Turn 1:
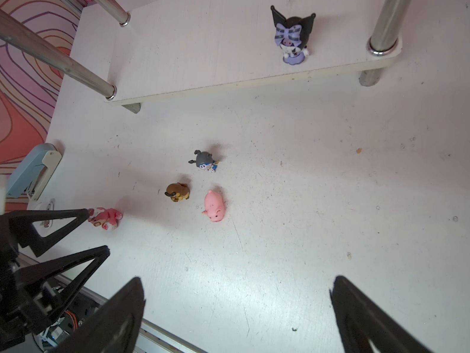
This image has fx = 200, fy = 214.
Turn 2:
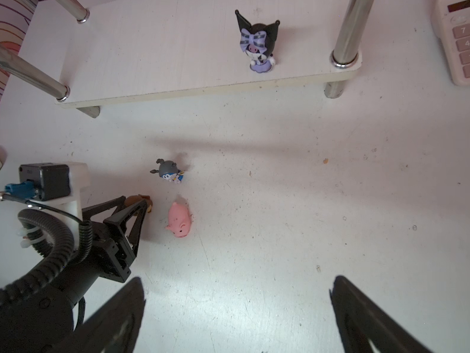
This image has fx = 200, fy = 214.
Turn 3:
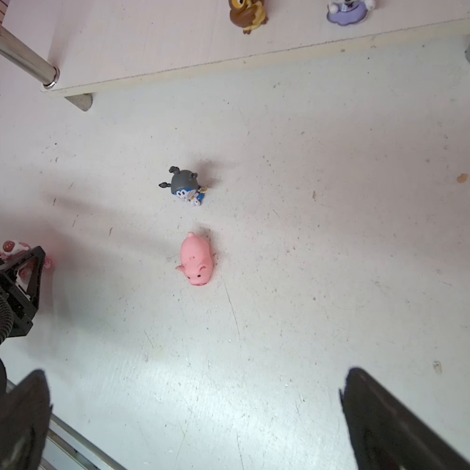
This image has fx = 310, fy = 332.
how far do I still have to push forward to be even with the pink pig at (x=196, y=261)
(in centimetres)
19.7 cm.
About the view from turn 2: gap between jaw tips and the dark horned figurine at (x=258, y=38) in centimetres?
22.9 cm.
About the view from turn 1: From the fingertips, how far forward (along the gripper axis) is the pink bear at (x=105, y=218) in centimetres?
25.7 cm.
